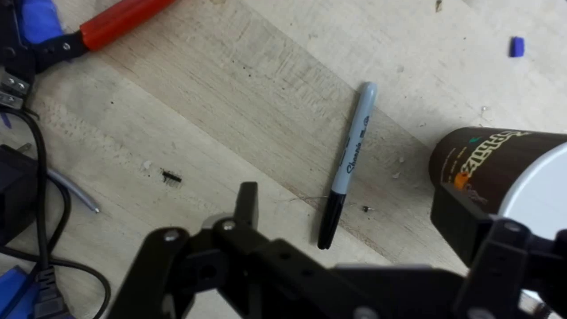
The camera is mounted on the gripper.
How far does the pen at (354, 145) sit from the cup at (478, 162) (cm)? Tell me briefly.
Roughly 8.1cm.

Looking at this photo, would you say the cup at (478, 162) is nearer to the camera than the pen at (354, 145)? (yes/no)
Yes.

Can you tell how far pixel (535, 252) is from the camera (cm)? Tell me briefly.
Its depth is about 11.1cm.

